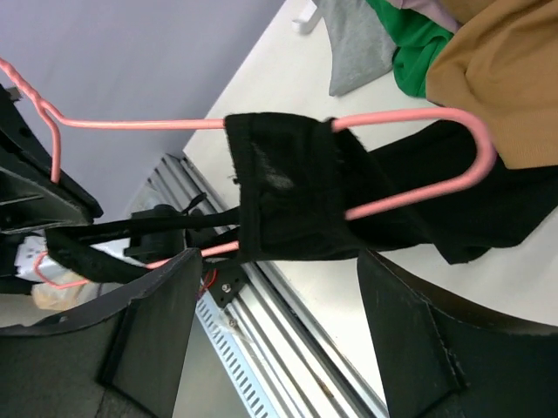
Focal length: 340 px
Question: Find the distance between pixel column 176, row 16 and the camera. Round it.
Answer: The depth is 63 cm.

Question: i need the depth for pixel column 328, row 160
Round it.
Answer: 15 cm or so.

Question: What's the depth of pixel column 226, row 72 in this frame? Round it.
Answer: The camera is 74 cm from pixel column 226, row 72.

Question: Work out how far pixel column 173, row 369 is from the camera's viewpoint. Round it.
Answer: I'd estimate 11 cm.

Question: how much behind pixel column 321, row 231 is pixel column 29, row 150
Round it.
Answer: That's about 6 cm.

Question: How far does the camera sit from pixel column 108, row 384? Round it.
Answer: Approximately 7 cm.

